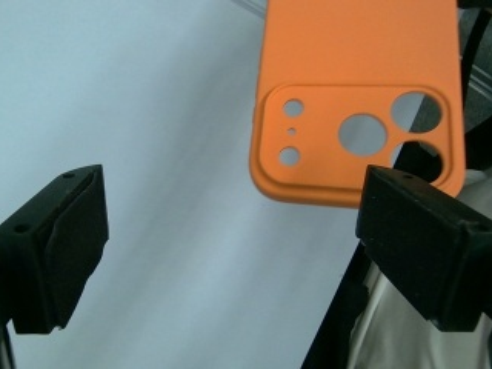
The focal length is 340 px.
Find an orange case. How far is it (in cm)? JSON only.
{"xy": [354, 51], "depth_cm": 13.3}
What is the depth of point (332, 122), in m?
0.13
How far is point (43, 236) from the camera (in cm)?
7.1
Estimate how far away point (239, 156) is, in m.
0.26
